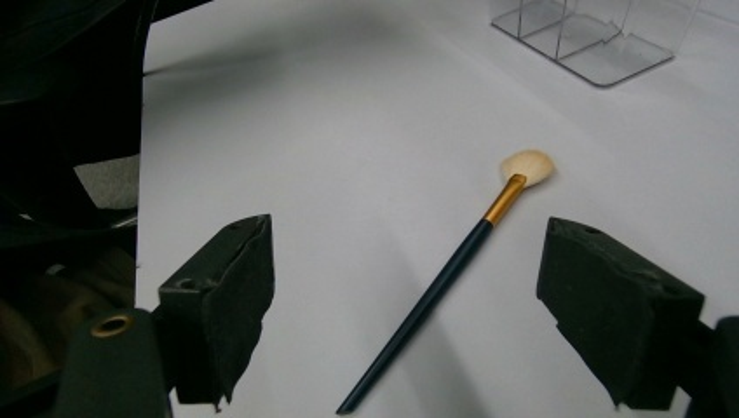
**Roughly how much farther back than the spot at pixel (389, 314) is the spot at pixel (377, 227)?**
0.034m.

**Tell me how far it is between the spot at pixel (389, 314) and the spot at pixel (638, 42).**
0.251m.

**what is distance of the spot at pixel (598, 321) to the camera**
0.076m.

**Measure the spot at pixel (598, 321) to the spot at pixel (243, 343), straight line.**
0.072m.

